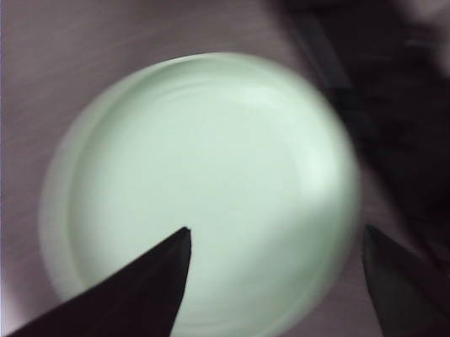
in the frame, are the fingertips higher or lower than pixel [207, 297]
higher
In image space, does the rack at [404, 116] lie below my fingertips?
no
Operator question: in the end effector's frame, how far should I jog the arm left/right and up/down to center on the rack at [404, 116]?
108 millimeters to the right and 20 millimeters down
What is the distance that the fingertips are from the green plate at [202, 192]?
170 millimeters
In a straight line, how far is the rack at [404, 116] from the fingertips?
234 millimeters
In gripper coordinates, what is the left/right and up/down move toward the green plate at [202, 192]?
56 millimeters to the left and 62 millimeters down
